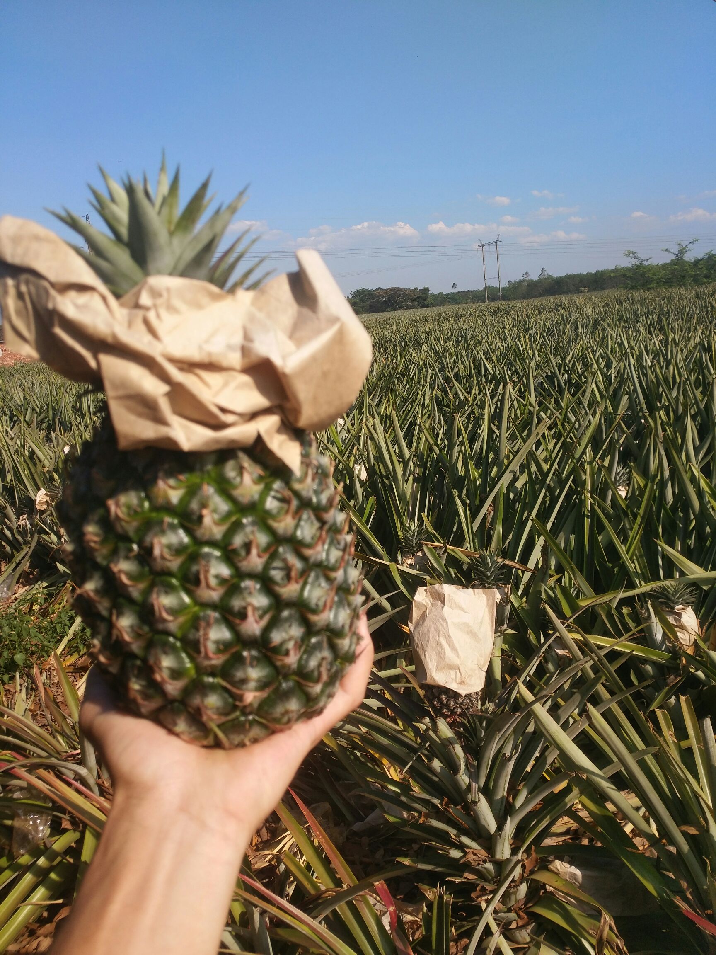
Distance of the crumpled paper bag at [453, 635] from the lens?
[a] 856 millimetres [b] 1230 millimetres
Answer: [b]
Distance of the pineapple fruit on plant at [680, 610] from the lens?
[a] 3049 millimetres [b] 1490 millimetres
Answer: [b]
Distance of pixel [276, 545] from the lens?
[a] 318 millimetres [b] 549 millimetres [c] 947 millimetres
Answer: [c]
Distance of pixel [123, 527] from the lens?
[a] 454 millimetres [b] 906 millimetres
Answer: [b]
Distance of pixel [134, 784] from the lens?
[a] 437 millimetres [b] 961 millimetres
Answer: [b]
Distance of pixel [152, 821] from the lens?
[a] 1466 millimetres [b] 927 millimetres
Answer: [b]
